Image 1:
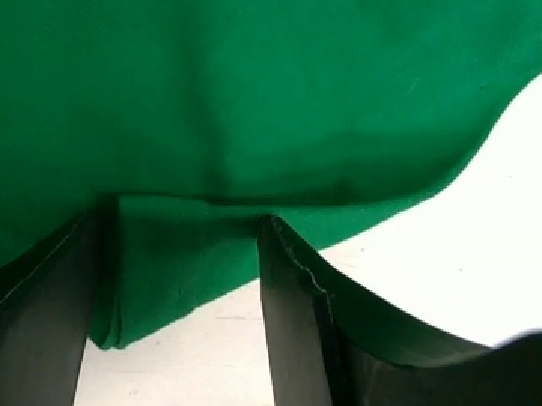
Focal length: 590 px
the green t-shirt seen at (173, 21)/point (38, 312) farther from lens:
The green t-shirt seen at (173, 21).
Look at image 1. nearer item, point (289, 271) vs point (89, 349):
Point (289, 271).
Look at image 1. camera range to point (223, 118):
5.8 inches.
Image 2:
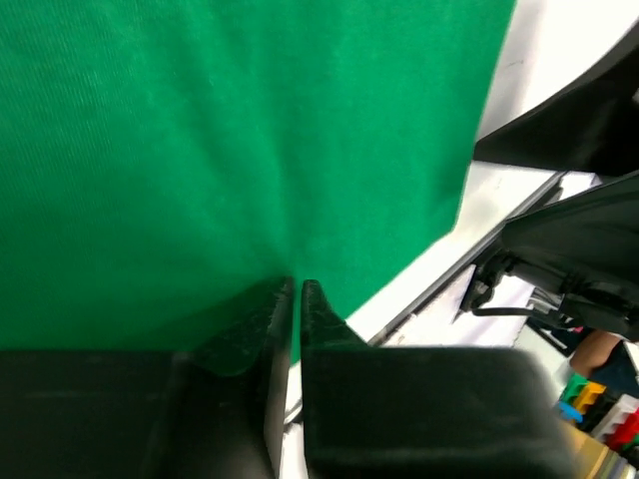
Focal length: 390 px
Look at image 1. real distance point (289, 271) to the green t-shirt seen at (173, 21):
2.3 inches.
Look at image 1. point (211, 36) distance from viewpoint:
5.2 inches.
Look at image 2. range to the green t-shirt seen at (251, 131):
4.4 inches.
